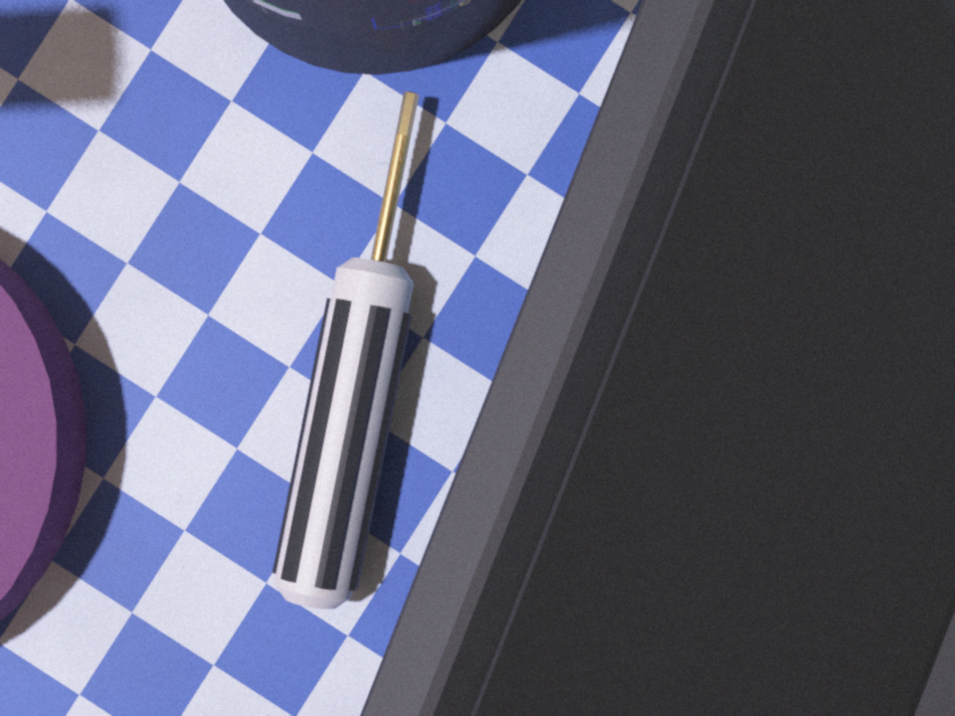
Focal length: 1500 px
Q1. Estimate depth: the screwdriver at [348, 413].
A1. 13.0 inches

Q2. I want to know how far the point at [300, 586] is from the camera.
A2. 13.0 inches

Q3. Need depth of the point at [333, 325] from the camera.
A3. 13.1 inches

